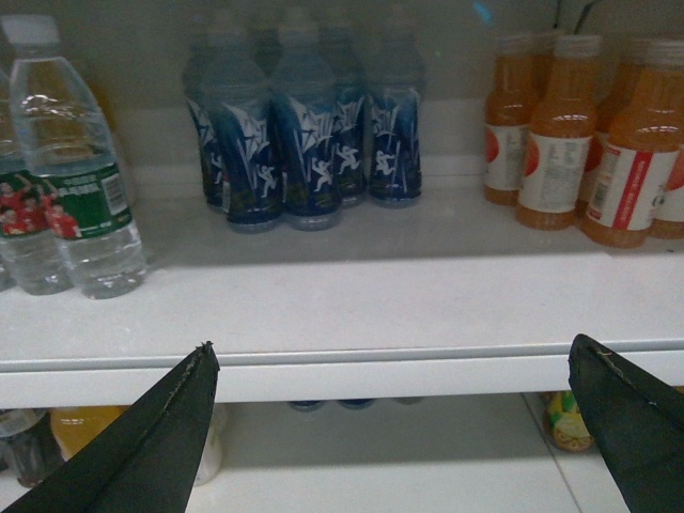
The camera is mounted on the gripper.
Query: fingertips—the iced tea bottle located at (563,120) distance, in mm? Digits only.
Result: 422
